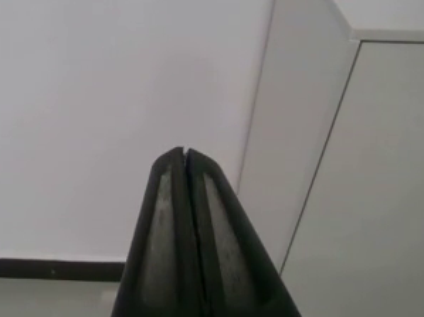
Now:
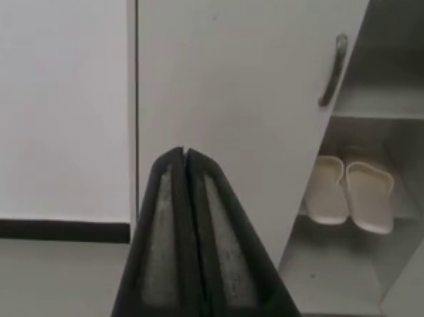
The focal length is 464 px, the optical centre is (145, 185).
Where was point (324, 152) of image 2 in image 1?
out of view
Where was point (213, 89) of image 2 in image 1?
[414, 158]
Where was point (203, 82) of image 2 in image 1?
[405, 151]
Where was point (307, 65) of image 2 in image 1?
out of view
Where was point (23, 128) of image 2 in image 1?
[111, 169]
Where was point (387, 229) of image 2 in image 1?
out of view
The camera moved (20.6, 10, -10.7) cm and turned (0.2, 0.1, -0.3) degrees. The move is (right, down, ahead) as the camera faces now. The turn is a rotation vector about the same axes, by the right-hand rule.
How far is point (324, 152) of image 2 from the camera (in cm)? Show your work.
Same point in image 1: out of view, so can't triangulate
Depth by eye ≈ 97.4 cm
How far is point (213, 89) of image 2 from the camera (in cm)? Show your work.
Same point in image 1: (414, 158)
Lens distortion: too large to triangulate
Depth by eye ≈ 61.0 cm
